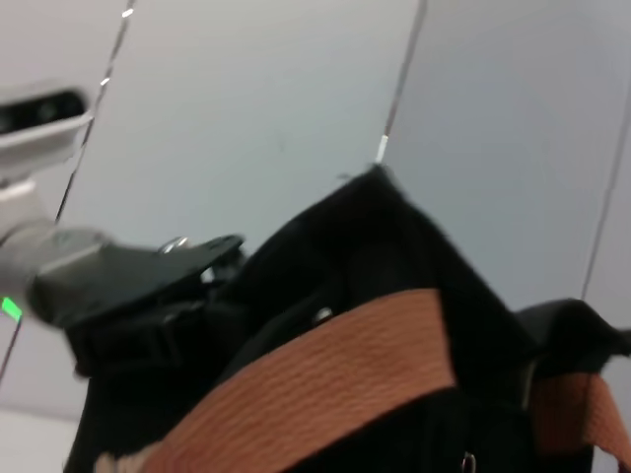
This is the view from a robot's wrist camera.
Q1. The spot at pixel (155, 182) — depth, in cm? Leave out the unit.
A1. 75.8

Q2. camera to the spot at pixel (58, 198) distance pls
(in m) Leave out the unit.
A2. 0.704

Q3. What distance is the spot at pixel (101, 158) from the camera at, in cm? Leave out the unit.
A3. 72.3

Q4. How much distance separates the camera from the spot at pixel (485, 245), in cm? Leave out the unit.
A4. 71.4

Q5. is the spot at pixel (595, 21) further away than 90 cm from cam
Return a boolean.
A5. false

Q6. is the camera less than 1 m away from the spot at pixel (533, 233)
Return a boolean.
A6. true

